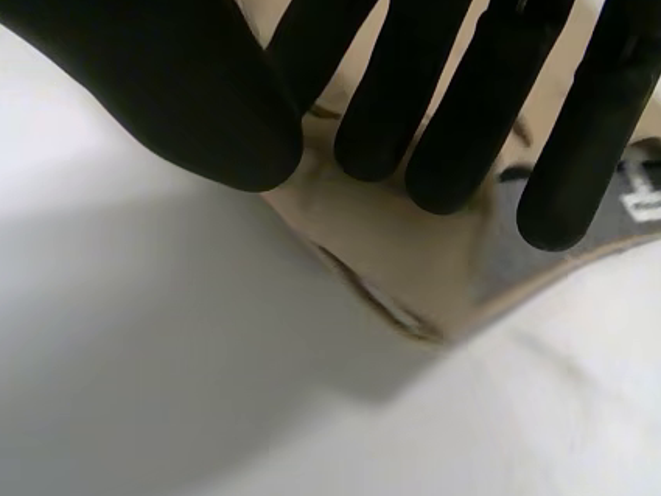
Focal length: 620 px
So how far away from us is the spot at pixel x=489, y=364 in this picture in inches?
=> 7.8 inches
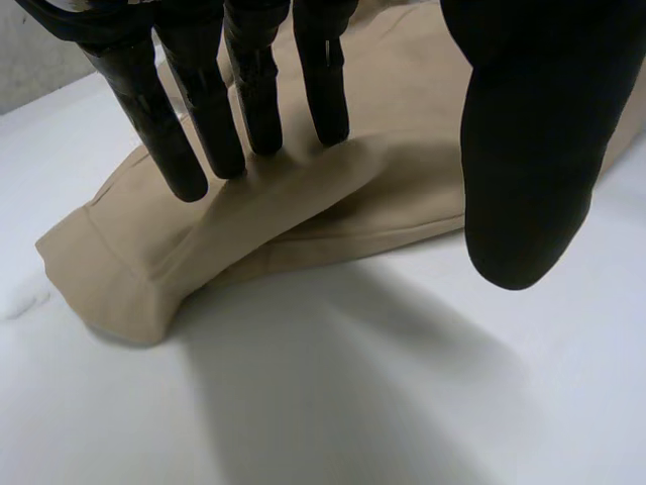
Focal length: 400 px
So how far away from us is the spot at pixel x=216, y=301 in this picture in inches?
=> 8.6 inches
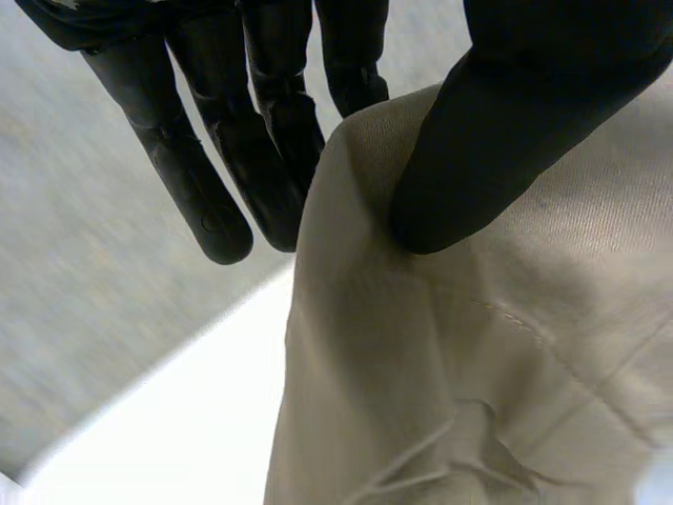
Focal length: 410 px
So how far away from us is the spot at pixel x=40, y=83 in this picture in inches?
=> 19.2 inches
